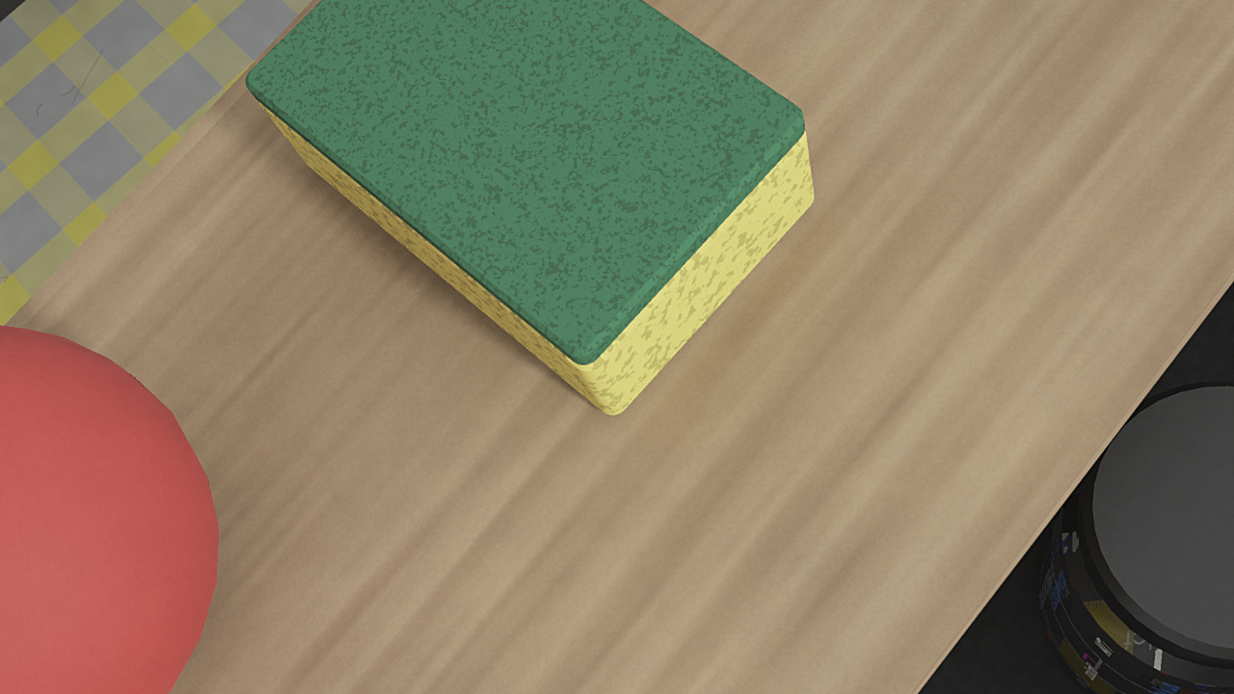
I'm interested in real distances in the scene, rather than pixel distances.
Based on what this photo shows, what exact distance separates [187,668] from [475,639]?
5.8 centimetres

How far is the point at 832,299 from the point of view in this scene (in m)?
0.295

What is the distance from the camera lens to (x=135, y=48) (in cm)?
76.3

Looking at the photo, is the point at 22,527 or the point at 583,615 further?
the point at 583,615

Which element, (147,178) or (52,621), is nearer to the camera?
(52,621)

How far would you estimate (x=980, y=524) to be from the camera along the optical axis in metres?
0.274

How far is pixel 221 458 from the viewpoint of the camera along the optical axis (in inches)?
12.08

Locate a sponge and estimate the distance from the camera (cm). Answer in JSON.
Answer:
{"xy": [549, 164], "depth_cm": 27.8}

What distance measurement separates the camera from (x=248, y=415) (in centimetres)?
30.9

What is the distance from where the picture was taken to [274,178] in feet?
1.081

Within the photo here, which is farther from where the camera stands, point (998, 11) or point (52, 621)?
point (998, 11)

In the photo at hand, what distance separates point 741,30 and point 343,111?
8.9 centimetres

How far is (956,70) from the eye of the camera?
309mm

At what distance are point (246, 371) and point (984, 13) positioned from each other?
0.563 ft

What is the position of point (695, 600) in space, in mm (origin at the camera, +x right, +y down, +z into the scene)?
(15, 47, 278)

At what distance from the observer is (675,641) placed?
27.6cm

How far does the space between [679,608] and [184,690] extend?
3.85 inches

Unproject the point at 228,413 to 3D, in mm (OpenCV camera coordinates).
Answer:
(-80, 14, 310)
